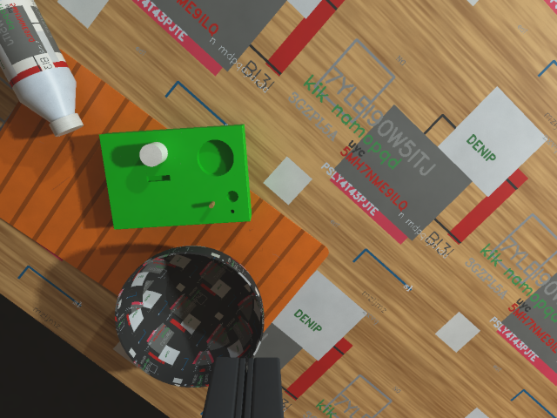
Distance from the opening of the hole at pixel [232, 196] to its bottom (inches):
0.3 inches
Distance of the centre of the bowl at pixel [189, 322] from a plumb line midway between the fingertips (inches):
6.9 inches
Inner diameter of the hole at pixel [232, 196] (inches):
0.5 inches
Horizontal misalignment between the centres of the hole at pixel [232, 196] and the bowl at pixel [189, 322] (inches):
5.2 inches
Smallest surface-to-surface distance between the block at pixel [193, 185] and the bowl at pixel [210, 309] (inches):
0.9 inches
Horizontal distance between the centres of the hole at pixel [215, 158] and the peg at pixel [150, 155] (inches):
2.4 inches
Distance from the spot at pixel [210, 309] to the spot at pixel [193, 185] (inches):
6.2 inches
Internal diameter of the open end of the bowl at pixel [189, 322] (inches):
6.0 inches
